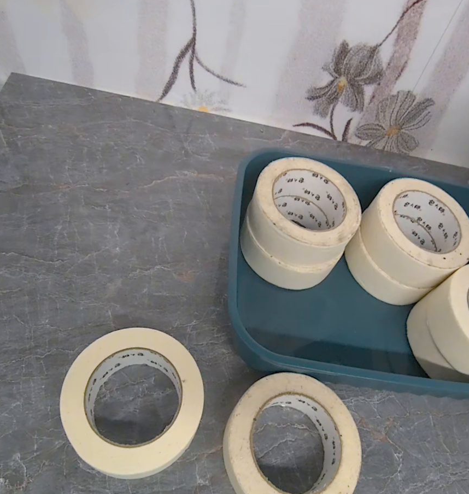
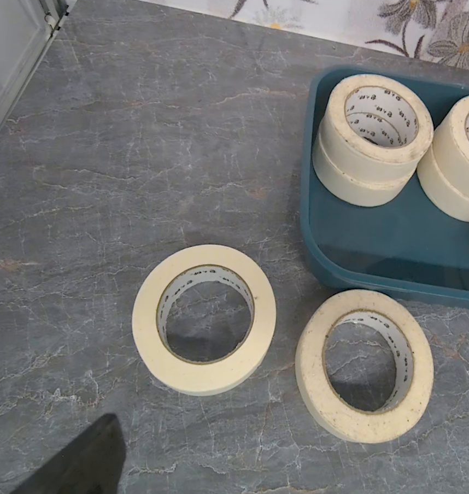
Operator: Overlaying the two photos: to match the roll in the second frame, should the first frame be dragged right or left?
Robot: right
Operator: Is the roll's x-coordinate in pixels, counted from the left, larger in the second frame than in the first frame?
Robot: yes
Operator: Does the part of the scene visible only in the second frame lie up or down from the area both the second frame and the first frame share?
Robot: down
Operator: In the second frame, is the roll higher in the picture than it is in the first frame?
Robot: yes
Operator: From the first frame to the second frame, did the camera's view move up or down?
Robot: down
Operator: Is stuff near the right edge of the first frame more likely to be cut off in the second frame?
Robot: yes
